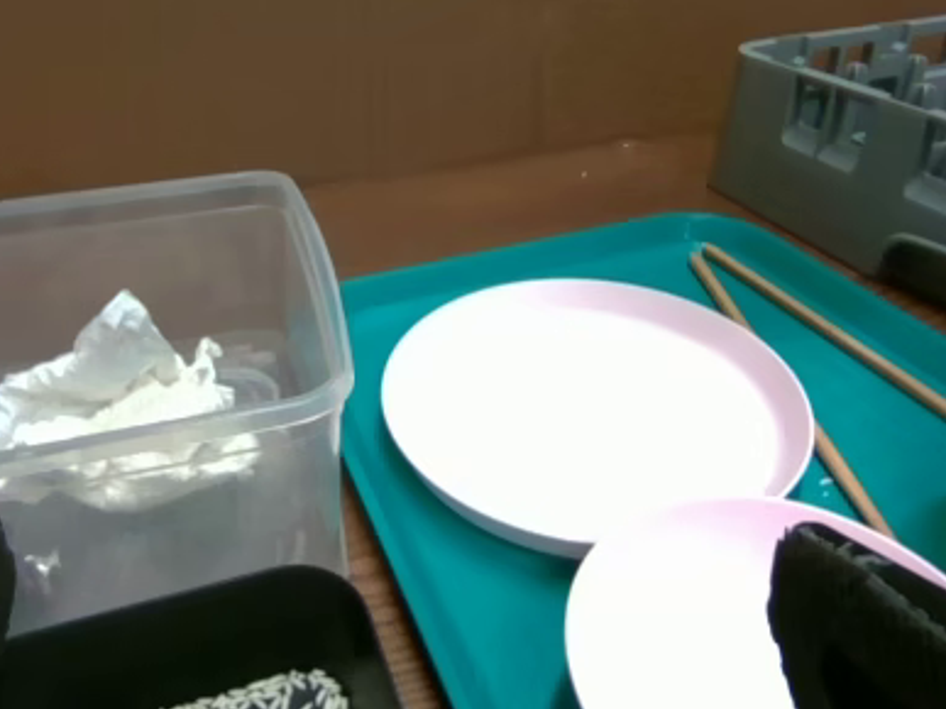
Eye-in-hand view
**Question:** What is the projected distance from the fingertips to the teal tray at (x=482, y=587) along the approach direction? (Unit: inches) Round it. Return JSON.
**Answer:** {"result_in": 5}

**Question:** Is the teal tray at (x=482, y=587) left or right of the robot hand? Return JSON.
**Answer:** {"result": "right"}

